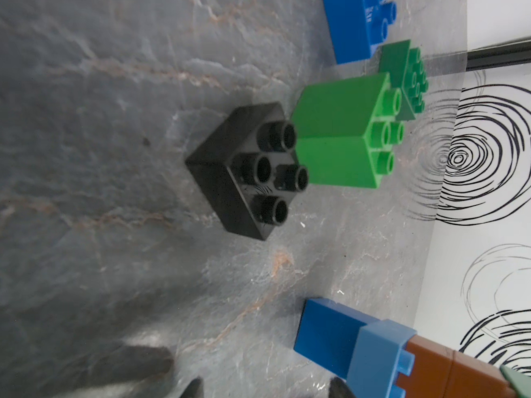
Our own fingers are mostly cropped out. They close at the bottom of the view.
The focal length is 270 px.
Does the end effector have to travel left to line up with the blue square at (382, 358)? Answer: No
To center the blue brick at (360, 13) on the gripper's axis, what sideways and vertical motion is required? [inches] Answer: right 1.8 and up 4.7
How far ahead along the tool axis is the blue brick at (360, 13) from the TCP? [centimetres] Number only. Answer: 9.8
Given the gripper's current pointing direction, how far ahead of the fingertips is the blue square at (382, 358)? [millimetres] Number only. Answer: 25
